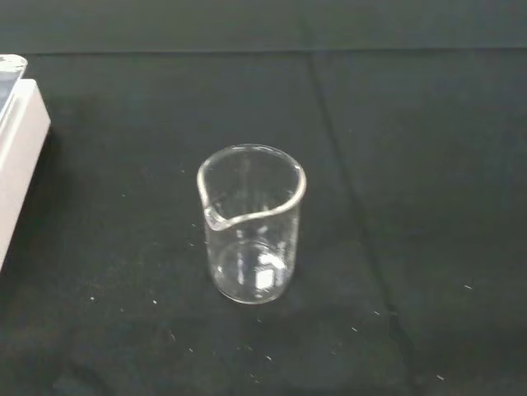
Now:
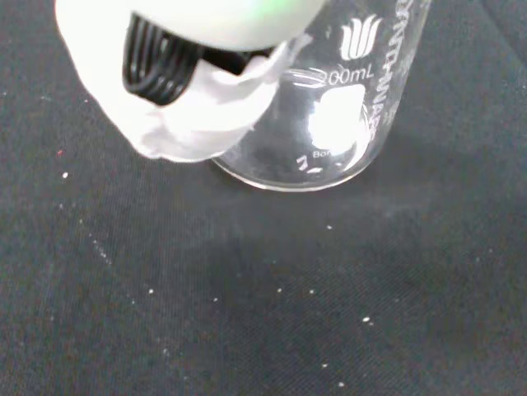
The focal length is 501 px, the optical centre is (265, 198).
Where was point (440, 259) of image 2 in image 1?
[309, 329]
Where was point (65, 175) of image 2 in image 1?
[157, 300]
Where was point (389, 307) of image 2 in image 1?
[286, 350]
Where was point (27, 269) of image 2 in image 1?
[148, 341]
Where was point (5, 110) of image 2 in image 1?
[127, 270]
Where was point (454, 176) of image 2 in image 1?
[321, 290]
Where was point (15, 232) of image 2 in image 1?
[141, 326]
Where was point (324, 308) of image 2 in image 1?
[261, 351]
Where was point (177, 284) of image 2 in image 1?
[205, 344]
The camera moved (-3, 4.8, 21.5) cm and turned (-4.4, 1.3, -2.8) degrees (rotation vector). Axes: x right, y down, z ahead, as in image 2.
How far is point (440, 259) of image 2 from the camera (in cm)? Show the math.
Same point in image 1: (309, 329)
Lens distortion: small
Corrected for the turn = (309, 329) rotated by (4.4, -1.3, 2.8) degrees = (292, 290)
Shift in x = 292 - 440 = -148 px
Pixels from centre = 292 - 265 = 27 px
Depth = (focal length * move right - pixels from centre * move ahead) / shift = (501 * (-3) - 27 * 21.5) / (-148) = (-1503 - 580.5) / (-148) = -2083.5 / (-148) = 14.1 cm
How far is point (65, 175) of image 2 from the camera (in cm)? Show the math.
Same point in image 1: (157, 300)
Lens distortion: small
Corrected for the turn = (157, 300) rotated by (4.4, -1.3, 2.8) degrees = (143, 255)
Shift in y = 255 - 175 = 80 px
Pixels from centre = 255 - 198 = 57 px
Depth = (focal length * move down - pixels from centre * move ahead) / shift = (501 * 4.8 - 57 * 21.5) / 80 = (2404.8 - 1225.5) / 80 = 1179.3 / 80 = 14.7 cm
